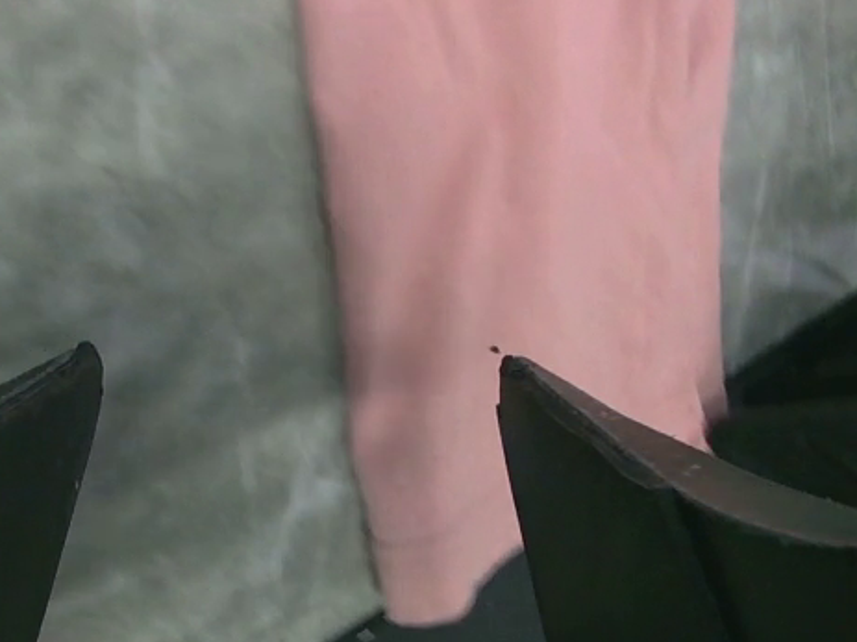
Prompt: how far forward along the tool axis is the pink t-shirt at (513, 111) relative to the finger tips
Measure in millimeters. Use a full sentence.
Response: Ignoring sideways offset, the pink t-shirt at (513, 111) is ahead of the fingertips along the gripper's axis by 113 millimeters.

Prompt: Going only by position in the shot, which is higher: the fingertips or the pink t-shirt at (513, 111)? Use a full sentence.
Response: The pink t-shirt at (513, 111) is higher in the shot.

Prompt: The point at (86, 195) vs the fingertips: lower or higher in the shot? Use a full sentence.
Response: In the shot, the point at (86, 195) appears higher than the fingertips.

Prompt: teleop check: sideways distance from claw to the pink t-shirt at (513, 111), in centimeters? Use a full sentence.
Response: Seen from the wrist camera, the pink t-shirt at (513, 111) is offset from the fingertips by 6.6 centimeters to the right.

